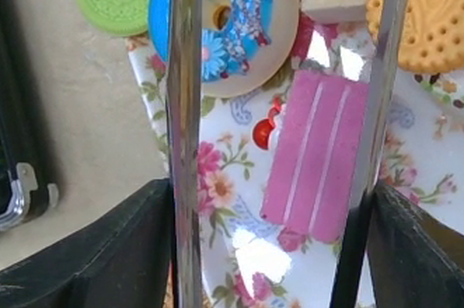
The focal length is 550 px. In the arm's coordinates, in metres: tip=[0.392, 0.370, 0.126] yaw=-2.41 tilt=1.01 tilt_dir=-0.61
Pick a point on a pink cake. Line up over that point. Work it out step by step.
Pink cake: pixel (309, 186)
Going straight down, the gripper lands at: (335, 187)
Gap right in the image: about -0.011 m
Gap up in the image: about 0.000 m
Image right, in the arm's axes = (cos(yaw), sin(yaw)) = (cos(-2.41), sin(-2.41)) = (-0.744, -0.668)
Image up, in the arm's axes = (-sin(yaw), cos(yaw)) = (0.668, -0.744)
Move = gap right * image right + gap up * image up = -0.011 * (-0.744, -0.668) + 0.000 * (0.668, -0.744) = (0.008, 0.007) m
Goal = tip + move = (0.392, 0.370) + (0.008, 0.007) = (0.400, 0.377) m
Distance to move = sqrt(0.008^2 + 0.007^2) = 0.011 m
Lined up to begin with (within 0.02 m)? 0.011 < 0.02, so yes
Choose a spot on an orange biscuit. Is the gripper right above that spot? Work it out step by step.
Orange biscuit: pixel (454, 4)
Going straight down, the gripper lands at: (335, 187)
Gap right in the image: about 0.048 m
Gap up in the image: about 0.062 m
Image right, in the arm's axes = (cos(yaw), sin(yaw)) = (cos(-2.41), sin(-2.41)) = (-0.744, -0.668)
Image up, in the arm's axes = (-sin(yaw), cos(yaw)) = (0.668, -0.744)
Move = gap right * image right + gap up * image up = 0.048 * (-0.744, -0.668) + 0.062 * (0.668, -0.744) = (0.006, -0.078) m
Goal = tip + move = (0.392, 0.370) + (0.006, -0.078) = (0.398, 0.292) m
Distance to move = sqrt(0.006^2 + (-0.078)^2) = 0.078 m
Lined up (within 0.02 m)? 0.078 >= 0.02, so no
